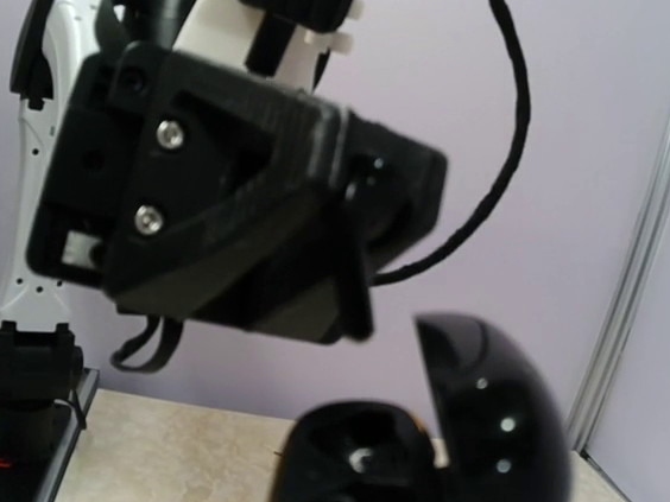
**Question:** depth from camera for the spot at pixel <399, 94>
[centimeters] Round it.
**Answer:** 75 cm.

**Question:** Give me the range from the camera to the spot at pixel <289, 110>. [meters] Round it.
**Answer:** About 0.11 m.

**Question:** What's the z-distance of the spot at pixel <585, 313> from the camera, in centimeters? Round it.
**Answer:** Estimated at 89 cm.

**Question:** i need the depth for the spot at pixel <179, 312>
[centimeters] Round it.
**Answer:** That's 14 cm.

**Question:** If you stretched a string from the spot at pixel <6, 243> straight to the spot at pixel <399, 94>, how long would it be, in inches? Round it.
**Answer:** roughly 21 in

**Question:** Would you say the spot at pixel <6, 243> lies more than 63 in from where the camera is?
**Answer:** no

